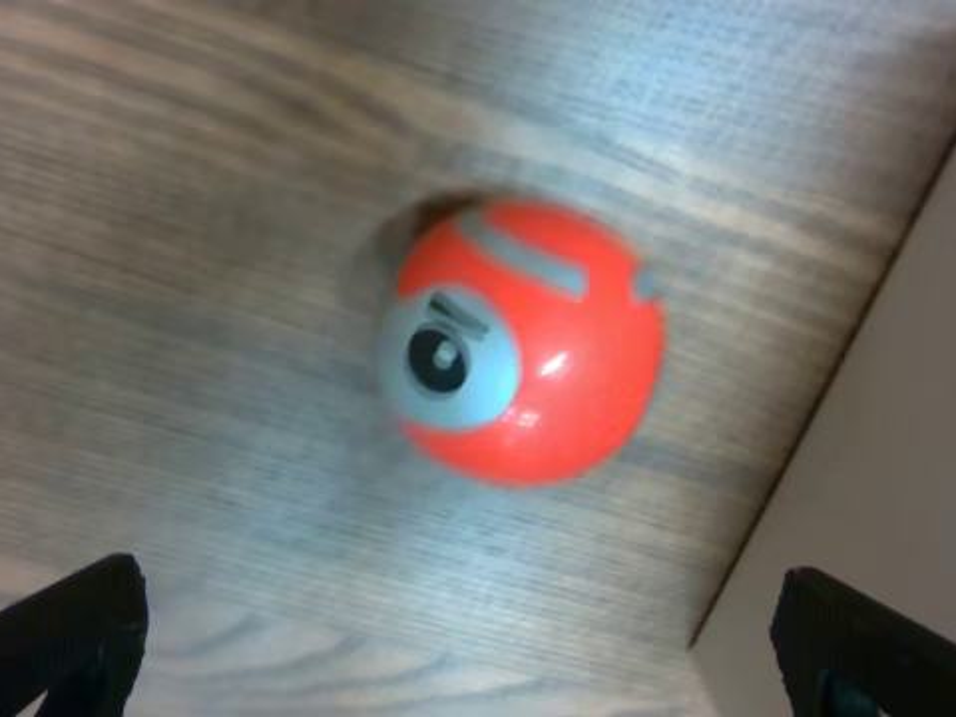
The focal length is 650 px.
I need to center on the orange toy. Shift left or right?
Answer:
Right
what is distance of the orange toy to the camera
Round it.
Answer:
11 centimeters
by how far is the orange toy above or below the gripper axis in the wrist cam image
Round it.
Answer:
3 centimeters up
